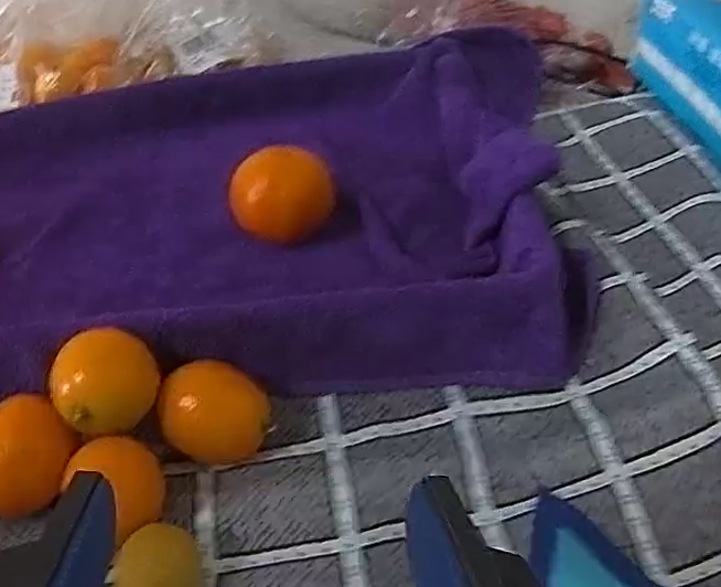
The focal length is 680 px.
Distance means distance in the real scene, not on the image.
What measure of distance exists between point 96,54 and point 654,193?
364mm

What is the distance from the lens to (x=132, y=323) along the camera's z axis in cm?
21.0

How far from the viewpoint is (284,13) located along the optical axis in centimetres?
39.4

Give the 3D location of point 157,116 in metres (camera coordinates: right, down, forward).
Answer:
(-0.114, -0.102, 0.368)

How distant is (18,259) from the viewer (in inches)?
11.57

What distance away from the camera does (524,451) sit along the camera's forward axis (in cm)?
20.6

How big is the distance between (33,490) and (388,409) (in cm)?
11.6

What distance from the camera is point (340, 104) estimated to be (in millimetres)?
371

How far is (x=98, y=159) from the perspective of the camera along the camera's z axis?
362mm

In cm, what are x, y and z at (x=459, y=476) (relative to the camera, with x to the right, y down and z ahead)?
(3.1, 5.5, 20.0)

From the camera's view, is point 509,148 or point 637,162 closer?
point 509,148

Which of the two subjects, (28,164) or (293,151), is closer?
(293,151)

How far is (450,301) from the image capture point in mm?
213

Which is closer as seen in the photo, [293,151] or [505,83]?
[293,151]

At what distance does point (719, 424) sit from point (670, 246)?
0.331 ft

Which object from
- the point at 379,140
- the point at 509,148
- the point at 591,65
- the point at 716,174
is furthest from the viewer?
the point at 591,65

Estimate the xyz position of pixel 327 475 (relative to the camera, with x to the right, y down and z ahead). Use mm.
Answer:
(-9, 56, 204)

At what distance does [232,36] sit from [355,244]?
0.196 m

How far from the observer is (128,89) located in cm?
36.4

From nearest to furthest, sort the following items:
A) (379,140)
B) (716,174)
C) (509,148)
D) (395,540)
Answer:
(395,540) → (509,148) → (716,174) → (379,140)

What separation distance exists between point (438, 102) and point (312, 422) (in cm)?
19.0

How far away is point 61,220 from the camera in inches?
12.46

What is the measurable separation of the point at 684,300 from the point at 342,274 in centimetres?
13.8
